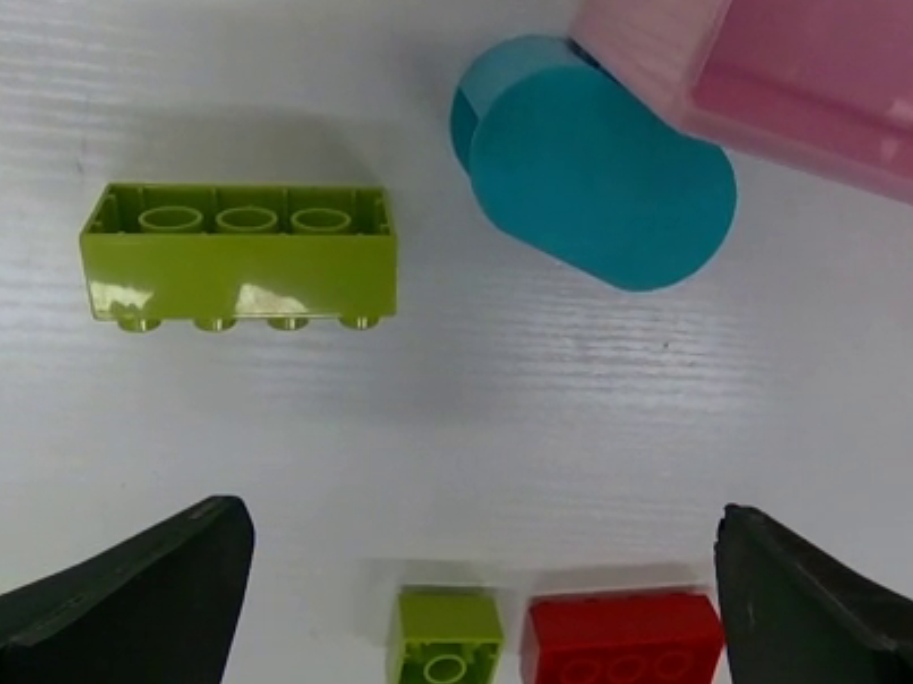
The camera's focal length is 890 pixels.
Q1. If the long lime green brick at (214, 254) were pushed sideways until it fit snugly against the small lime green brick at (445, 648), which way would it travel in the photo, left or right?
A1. right

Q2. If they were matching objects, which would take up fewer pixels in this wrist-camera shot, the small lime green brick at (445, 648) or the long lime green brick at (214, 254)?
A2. the small lime green brick

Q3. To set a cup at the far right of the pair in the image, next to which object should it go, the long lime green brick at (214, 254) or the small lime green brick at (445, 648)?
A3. the small lime green brick

